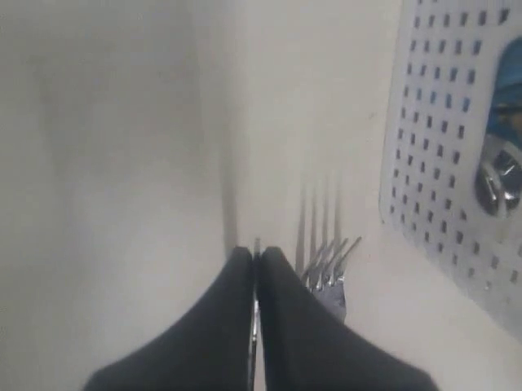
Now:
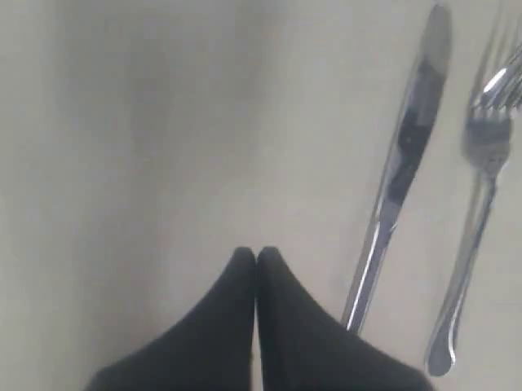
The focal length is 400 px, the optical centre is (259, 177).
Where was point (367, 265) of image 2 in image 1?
out of view
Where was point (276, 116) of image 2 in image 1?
[96, 355]
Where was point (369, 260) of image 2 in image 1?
out of view
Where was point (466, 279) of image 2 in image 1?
out of view
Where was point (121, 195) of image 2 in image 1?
out of view
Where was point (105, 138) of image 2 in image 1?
out of view
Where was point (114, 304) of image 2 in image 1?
out of view
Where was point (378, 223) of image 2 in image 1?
out of view
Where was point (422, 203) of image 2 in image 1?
hidden
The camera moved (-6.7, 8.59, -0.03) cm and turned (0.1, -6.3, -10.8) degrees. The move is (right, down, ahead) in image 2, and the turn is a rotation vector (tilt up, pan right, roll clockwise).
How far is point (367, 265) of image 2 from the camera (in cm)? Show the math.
In image 1: out of view, so can't triangulate
Depth ≈ 20.8 cm
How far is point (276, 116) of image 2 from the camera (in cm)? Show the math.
In image 1: (96, 355)
Lens distortion: small
With the camera's turn undone = (96, 355) rotated by (-0.1, 6.3, 10.8) degrees = (116, 320)
Disparity in y = 320 - 116 = 204 px
Pixels from centre = 320 - 177 = 143 px
Depth = (focal length · move down - pixels from centre · move ahead) / disparity = (400 · 8.59 - 143 · (-0.03)) / 204 = (3436 - (-4.29)) / 204 = 3440.29 / 204 = 16.9 cm
